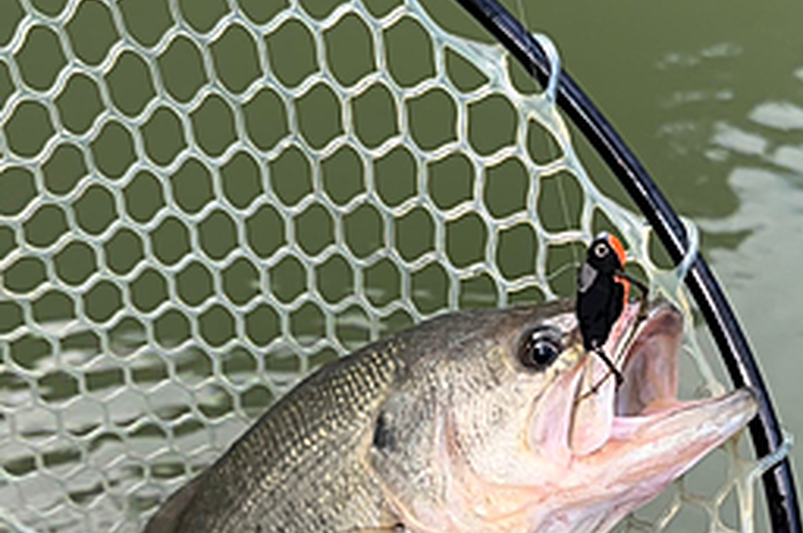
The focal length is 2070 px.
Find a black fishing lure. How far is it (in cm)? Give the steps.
Position in the image: (603, 293)
Edge pixels: (606, 233), (610, 371)
Span in the image = sqrt((610 - 606)**2 + (371 - 233)**2) = 138 px
True span ~ 5.0 cm
Depth = focal length * true span / span in the image = 2070 * 5.0 / 138 = 75.0 cm
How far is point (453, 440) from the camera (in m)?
0.824
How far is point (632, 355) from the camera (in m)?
0.793
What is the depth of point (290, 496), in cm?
85.0
